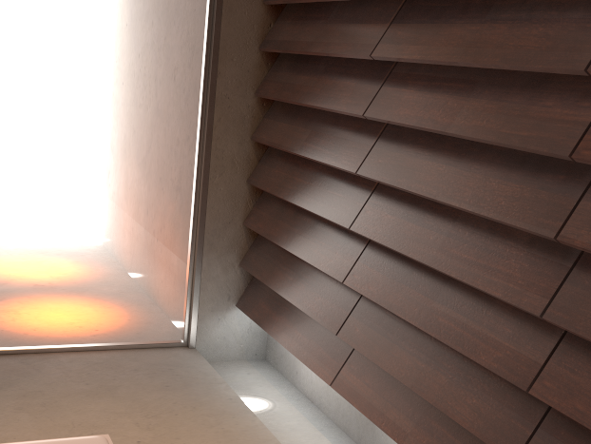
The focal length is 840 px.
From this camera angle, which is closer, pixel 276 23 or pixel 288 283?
pixel 288 283

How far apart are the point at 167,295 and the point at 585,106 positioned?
87.8 inches

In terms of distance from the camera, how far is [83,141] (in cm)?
344

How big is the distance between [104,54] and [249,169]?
776 millimetres

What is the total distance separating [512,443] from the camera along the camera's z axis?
6.82 feet

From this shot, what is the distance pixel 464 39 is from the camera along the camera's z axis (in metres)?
2.35

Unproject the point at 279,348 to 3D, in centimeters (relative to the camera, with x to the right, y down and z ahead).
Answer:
(-7, 57, 380)

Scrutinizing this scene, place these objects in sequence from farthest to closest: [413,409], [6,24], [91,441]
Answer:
[6,24] → [413,409] → [91,441]

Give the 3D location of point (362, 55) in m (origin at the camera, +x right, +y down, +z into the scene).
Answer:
(0.22, -0.54, 2.80)

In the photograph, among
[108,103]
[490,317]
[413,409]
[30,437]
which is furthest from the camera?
[108,103]

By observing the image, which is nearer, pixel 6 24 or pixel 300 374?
pixel 6 24

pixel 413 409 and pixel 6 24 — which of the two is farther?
pixel 6 24

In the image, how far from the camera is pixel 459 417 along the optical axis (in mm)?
2265

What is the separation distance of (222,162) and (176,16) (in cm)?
62

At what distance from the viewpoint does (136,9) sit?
11.2 feet

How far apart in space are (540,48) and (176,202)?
1972mm

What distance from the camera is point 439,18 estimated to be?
99.3 inches

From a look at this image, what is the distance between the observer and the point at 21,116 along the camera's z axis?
3.32m

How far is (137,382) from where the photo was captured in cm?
332

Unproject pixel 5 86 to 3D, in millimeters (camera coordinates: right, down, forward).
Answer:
(-1113, -515, 3280)

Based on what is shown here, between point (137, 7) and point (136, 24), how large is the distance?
0.22 ft

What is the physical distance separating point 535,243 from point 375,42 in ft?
3.19

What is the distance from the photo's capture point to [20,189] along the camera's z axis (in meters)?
3.38
